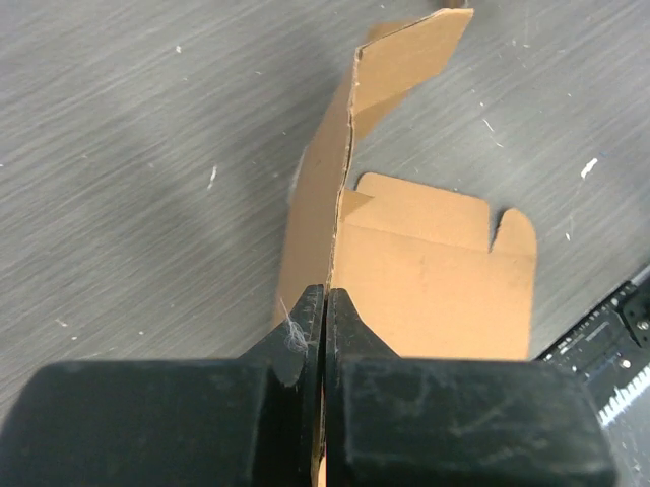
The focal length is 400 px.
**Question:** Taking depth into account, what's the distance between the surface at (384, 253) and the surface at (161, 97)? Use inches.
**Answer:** Straight line: 10.3 inches.

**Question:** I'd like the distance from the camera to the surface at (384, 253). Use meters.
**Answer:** About 0.417 meters.

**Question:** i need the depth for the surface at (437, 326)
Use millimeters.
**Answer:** Roughly 435 millimeters from the viewpoint.

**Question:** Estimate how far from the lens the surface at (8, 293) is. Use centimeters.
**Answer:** 33.9 centimeters.

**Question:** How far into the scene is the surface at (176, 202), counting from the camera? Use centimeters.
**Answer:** The surface at (176, 202) sits about 37.1 centimeters away.

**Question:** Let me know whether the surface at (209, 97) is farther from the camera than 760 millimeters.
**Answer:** no

